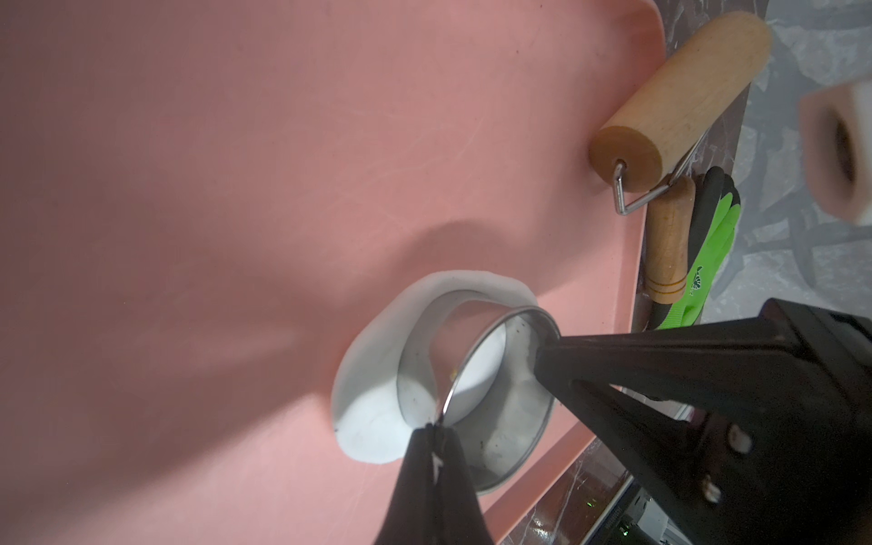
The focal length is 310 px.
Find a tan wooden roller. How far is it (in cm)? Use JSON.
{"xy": [664, 118], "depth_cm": 14.6}
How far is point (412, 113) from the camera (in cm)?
10.5
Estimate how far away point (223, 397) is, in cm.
8.7
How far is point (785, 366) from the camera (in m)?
0.086
